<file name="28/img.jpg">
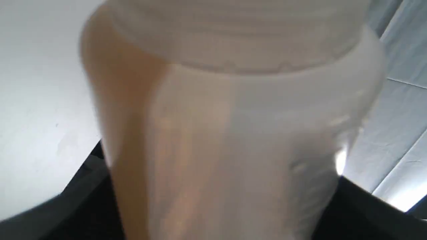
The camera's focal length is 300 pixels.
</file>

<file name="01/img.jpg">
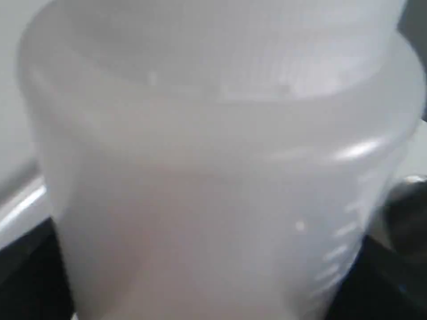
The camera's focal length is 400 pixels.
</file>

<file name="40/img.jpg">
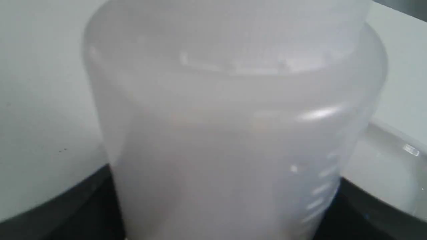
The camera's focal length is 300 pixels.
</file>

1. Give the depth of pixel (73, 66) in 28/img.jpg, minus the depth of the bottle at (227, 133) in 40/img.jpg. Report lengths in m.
0.074 m
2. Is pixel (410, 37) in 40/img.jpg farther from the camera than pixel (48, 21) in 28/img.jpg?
Yes
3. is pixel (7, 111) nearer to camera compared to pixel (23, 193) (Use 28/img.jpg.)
Yes
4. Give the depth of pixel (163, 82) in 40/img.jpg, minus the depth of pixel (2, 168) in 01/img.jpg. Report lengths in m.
-0.090 m
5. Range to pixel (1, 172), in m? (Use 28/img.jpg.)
0.277 m
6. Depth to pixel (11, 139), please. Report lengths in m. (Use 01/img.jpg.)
0.370 m
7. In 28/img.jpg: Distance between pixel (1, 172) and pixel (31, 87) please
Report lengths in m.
0.085 m
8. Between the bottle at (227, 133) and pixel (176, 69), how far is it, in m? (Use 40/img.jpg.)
0.082 m
